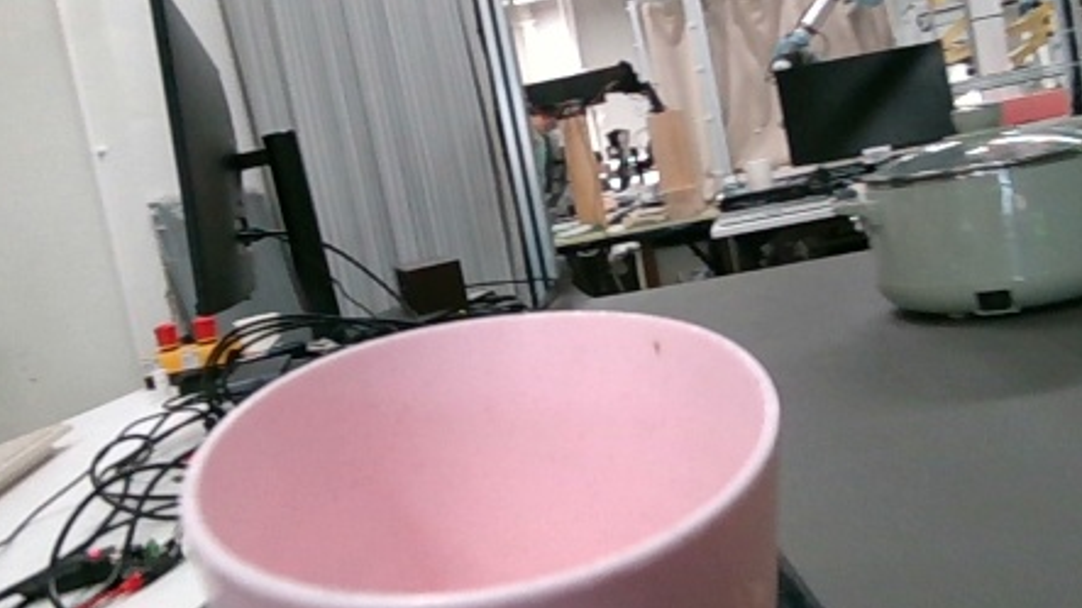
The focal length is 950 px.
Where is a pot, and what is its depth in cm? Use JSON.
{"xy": [1009, 220], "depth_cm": 82.4}
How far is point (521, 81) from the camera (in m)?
1.55
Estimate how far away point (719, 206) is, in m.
2.97
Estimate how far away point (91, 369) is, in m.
2.35
